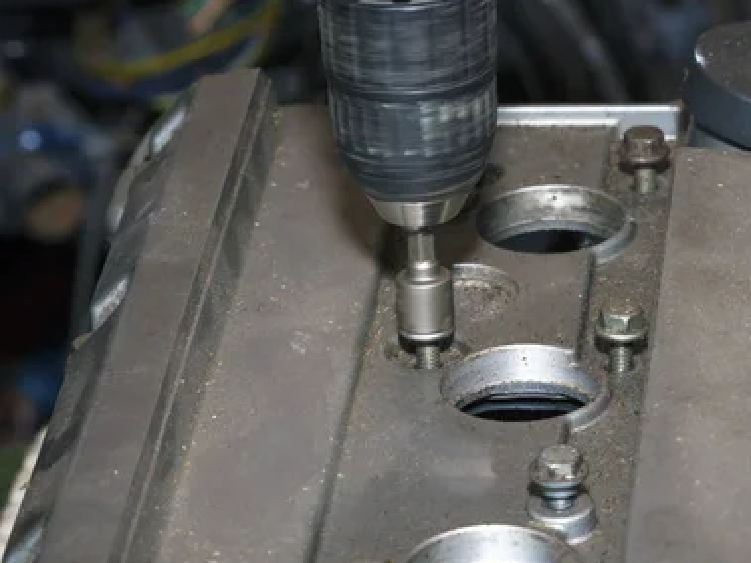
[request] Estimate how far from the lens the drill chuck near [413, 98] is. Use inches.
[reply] Roughly 32.4 in from the viewpoint.
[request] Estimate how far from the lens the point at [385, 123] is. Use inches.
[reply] Roughly 32.5 in from the viewpoint.
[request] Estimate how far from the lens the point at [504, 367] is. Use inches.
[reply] Roughly 35.5 in from the viewpoint.
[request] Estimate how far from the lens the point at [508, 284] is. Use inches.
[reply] Roughly 36.6 in from the viewpoint.
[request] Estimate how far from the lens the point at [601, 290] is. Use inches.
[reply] Roughly 36.4 in from the viewpoint.
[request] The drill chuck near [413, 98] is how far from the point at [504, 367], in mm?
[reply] I'd say 106 mm.
